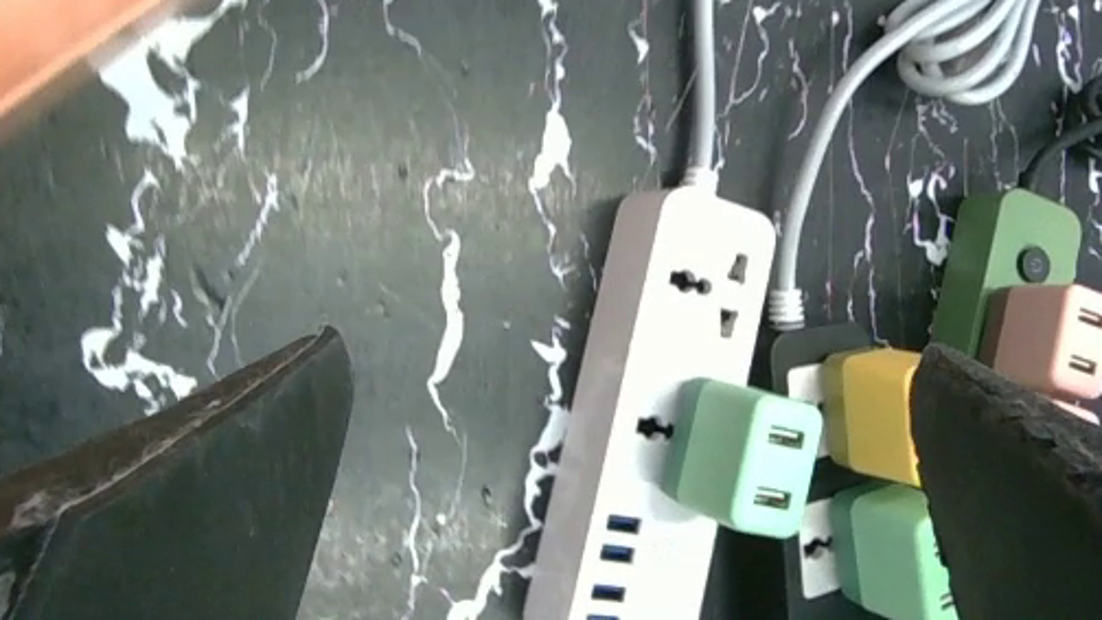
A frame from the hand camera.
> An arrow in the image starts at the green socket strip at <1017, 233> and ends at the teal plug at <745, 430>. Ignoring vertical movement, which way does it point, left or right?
left
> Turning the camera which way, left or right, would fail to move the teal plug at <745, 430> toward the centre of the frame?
left
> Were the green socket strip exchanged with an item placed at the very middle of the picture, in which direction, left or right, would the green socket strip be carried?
left
